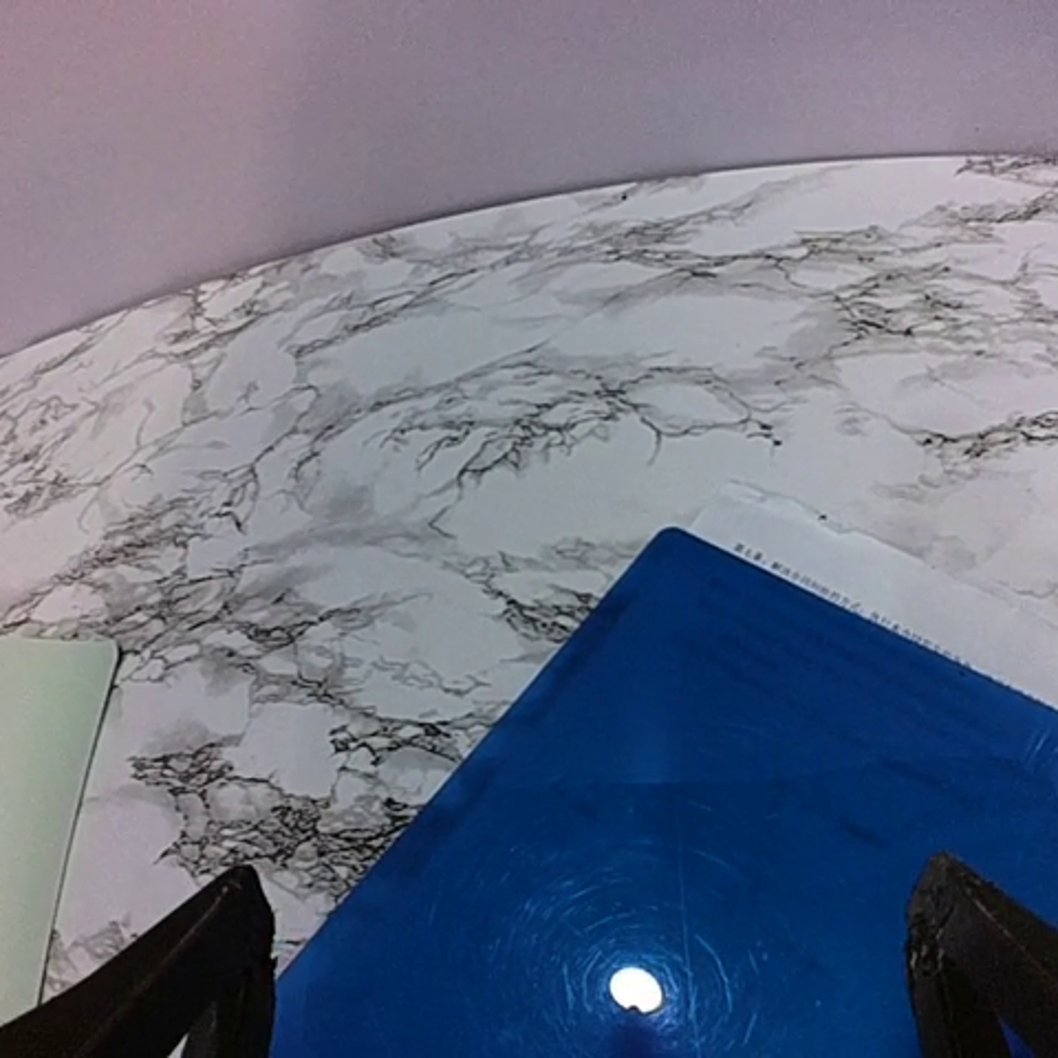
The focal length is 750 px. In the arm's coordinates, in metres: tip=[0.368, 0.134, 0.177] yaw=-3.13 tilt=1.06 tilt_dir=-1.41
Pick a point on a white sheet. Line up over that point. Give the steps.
White sheet: pixel (975, 629)
Spot straight below the gripper: (707, 947)
Offset right in the image ≈ 0.105 m
Offset up in the image ≈ 0.096 m
Image right, in the arm's axes = (cos(yaw), sin(yaw)) = (cos(-3.13), sin(-3.13)) = (-1.000, -0.012)
Image up, in the arm's axes = (-sin(yaw), cos(yaw)) = (0.012, -1.000)
Move = offset right · image right + offset up · image up = 0.105 · (-1.000, -0.012) + 0.096 · (0.012, -1.000) = (-0.104, -0.097) m
Target = tip + move = (0.368, 0.134) + (-0.104, -0.097) = (0.264, 0.037) m
Length of the move = √((-0.104)² + (-0.097)²) = 0.142 m
Lined up to begin with (within 0.02 m)? 0.142 ≥ 0.02, so no
